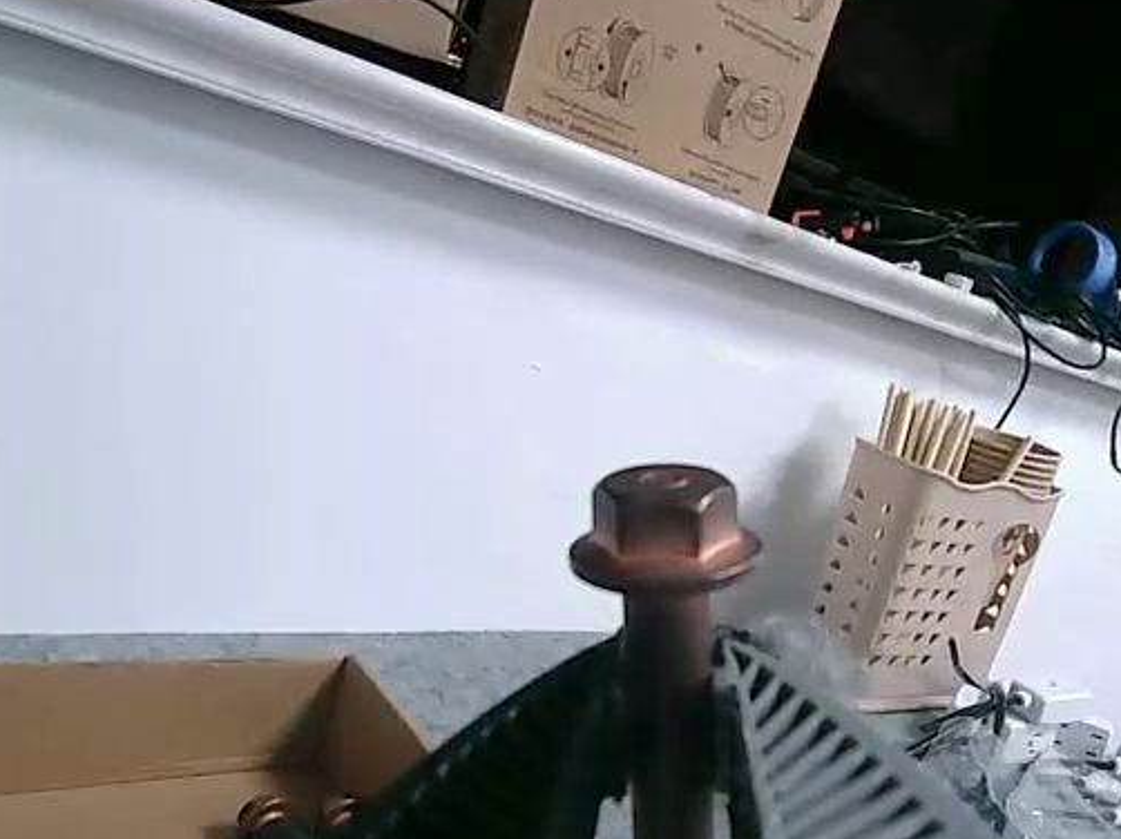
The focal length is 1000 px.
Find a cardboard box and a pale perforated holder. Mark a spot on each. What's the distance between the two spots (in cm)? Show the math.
Cardboard box: pixel (123, 766), depth ≈ 35.2 cm
Pale perforated holder: pixel (932, 554), depth ≈ 61.0 cm
Gap across the image ≈ 34.6 cm
Depth gap = 61.0 - 35.2 = 25.8 cm
Distance = √(gap across the image² + depth gap²) = √(34.6² + 25.8²) = 43.2 cm
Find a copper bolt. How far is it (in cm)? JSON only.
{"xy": [668, 543], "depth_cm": 11.4}
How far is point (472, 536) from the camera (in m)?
0.545
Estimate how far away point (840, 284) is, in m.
0.605
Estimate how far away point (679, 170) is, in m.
0.554
